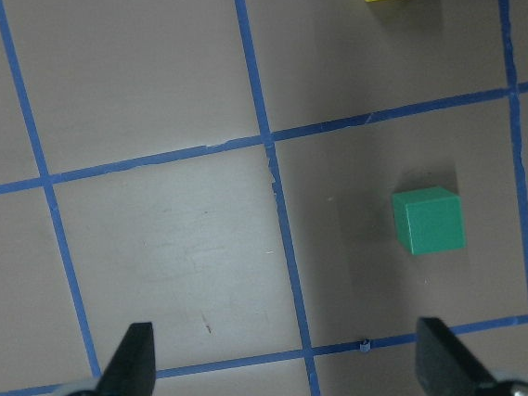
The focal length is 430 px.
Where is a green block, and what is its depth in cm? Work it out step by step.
Pixel: (428, 214)
Opposite edges: (395, 225), (461, 215)
Size in pixels = sqrt((461 - 395)^2 + (225 - 215)^2) = 67 px
Real size: about 6.2 cm
Distance from the camera = focal length * real size / size in pixels = 430 * 6.2 / 67 = 39.8 cm
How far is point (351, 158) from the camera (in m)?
0.43
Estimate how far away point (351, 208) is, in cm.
44.1
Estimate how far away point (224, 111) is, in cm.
43.4
